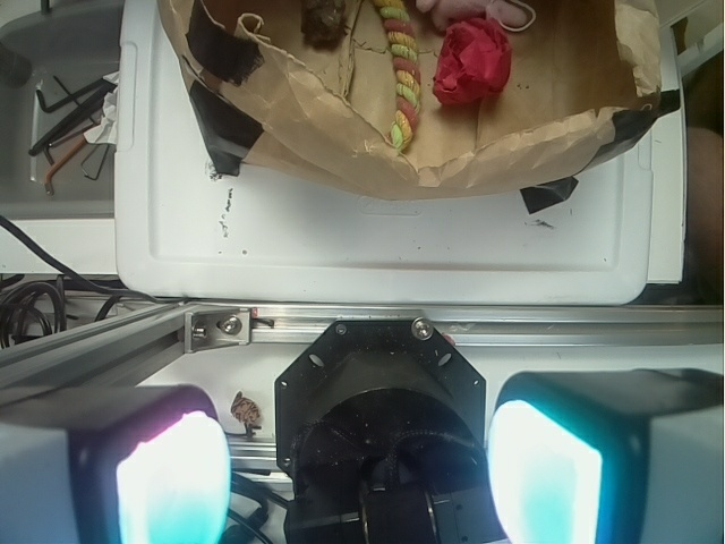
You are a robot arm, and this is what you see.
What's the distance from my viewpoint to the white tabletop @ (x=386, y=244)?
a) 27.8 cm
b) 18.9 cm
a)
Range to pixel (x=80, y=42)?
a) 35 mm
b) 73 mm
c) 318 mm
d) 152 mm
c)
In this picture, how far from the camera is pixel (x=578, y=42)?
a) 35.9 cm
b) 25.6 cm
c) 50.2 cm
b)
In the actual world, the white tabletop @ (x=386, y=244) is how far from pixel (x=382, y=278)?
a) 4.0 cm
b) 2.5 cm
b)
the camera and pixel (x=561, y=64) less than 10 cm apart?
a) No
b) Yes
a)
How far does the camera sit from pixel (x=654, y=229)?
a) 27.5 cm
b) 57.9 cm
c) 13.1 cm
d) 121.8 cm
a)
